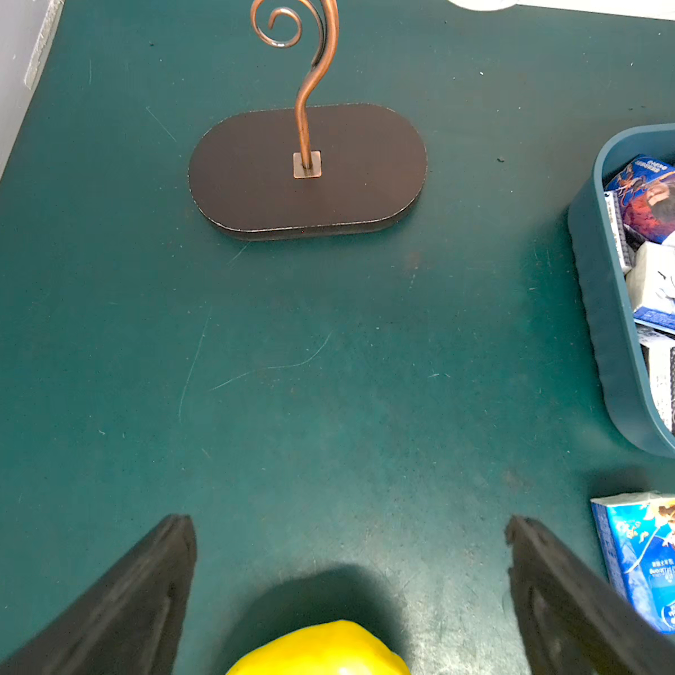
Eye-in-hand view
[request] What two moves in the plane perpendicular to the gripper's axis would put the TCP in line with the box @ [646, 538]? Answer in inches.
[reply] right by 7.8 inches; down by 5.6 inches
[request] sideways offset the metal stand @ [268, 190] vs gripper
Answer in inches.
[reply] left by 2.9 inches
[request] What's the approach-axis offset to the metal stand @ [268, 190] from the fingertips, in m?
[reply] 0.290 meters
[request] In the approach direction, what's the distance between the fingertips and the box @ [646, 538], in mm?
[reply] 103 millimeters
